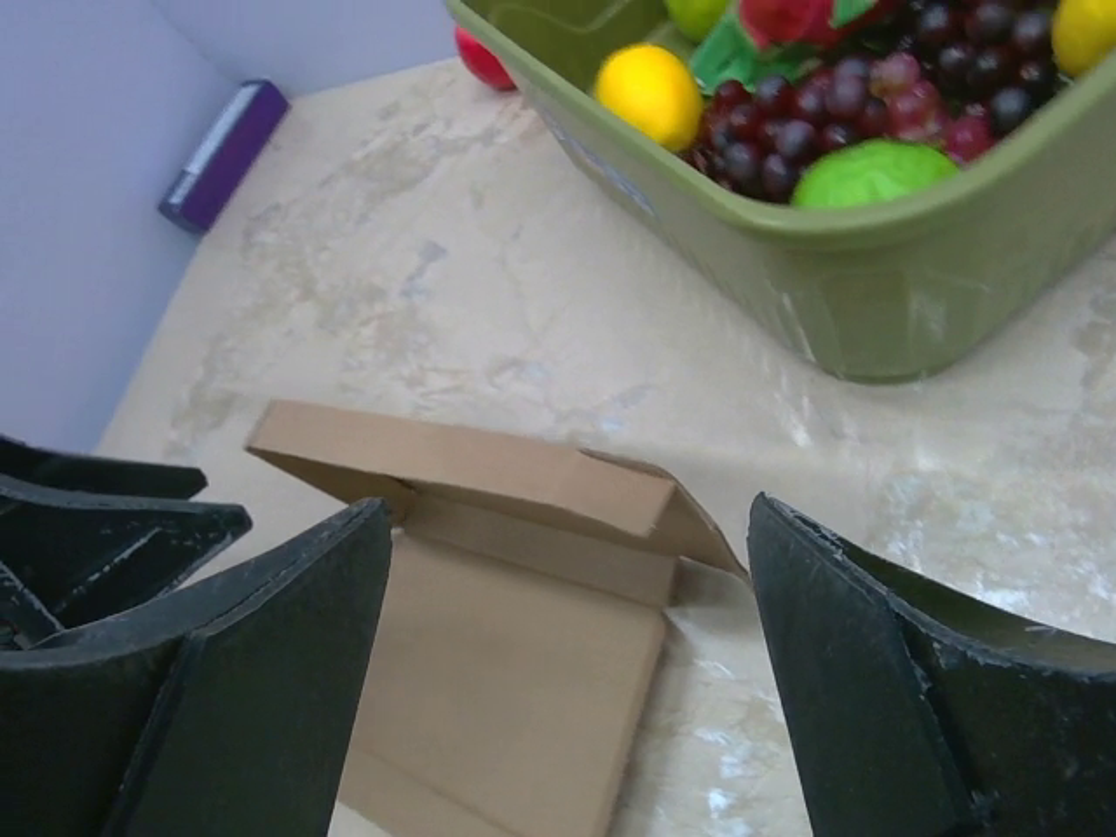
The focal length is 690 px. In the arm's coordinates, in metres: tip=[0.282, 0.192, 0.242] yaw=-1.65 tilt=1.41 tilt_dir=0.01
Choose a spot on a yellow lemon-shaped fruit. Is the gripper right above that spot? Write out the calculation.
Yellow lemon-shaped fruit: pixel (646, 82)
Where the gripper would land: (778, 675)
Offset right in the picture: about -0.012 m
Offset up in the picture: about 0.330 m
Picture right, in the arm's axes = (cos(yaw), sin(yaw)) = (cos(-1.65), sin(-1.65)) = (-0.079, -0.997)
Picture up, in the arm's axes = (-sin(yaw), cos(yaw)) = (0.997, -0.079)
Move = offset right * picture right + offset up * picture up = -0.012 * (-0.079, -0.997) + 0.330 * (0.997, -0.079) = (0.330, -0.014) m
New position = tip + move = (0.282, 0.192) + (0.330, -0.014) = (0.612, 0.178) m
Distance to move = sqrt(0.330^2 + (-0.014)^2) = 0.330 m
Lined up (within 0.02 m)? 0.330 >= 0.02, so no
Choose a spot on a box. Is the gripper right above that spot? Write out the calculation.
Box: pixel (536, 557)
Where the gripper would land: (778, 675)
Offset right in the picture: about -0.131 m
Offset up in the picture: about 0.077 m
Picture right, in the arm's axes = (cos(yaw), sin(yaw)) = (cos(-1.65), sin(-1.65)) = (-0.079, -0.997)
Picture up, in the arm's axes = (-sin(yaw), cos(yaw)) = (0.997, -0.079)
Move = offset right * picture right + offset up * picture up = -0.131 * (-0.079, -0.997) + 0.077 * (0.997, -0.079) = (0.087, 0.125) m
New position = tip + move = (0.282, 0.192) + (0.087, 0.125) = (0.369, 0.317) m
Distance to move = sqrt(0.087^2 + 0.125^2) = 0.152 m
Lined up (within 0.02 m)? 0.152 >= 0.02, so no
